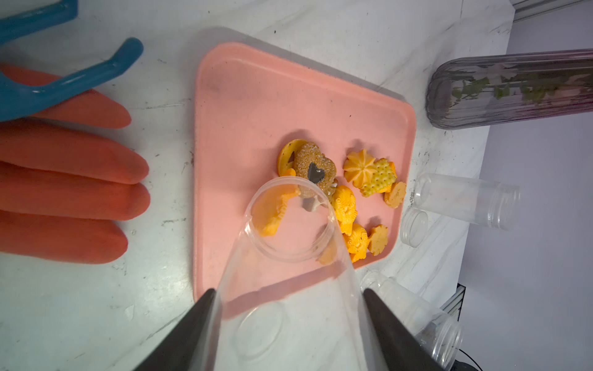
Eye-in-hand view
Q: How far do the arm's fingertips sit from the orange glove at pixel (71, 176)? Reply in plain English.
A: About 14.0 cm straight-line.
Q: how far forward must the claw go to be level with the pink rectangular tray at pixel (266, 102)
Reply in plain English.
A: The pink rectangular tray at pixel (266, 102): 13.6 cm.
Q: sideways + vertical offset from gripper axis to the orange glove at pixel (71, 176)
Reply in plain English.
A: It's 12.7 cm left and 3.7 cm up.
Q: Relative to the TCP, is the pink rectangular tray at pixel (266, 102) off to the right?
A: no
